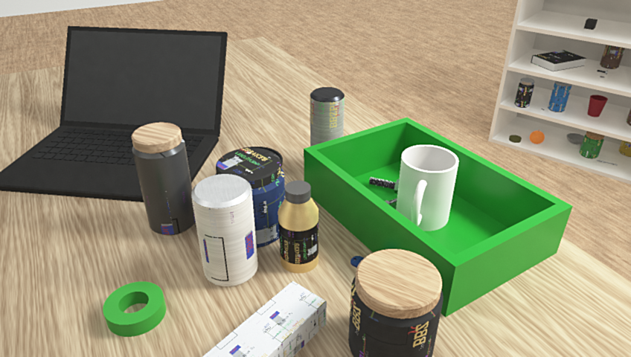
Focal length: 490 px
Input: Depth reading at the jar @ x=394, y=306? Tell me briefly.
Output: Estimated at 0.427 meters.
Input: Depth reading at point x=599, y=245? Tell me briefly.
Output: Estimated at 1.608 meters.
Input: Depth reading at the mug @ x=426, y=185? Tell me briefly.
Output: Estimated at 0.630 meters.
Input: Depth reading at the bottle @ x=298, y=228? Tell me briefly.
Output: Estimated at 0.565 meters.
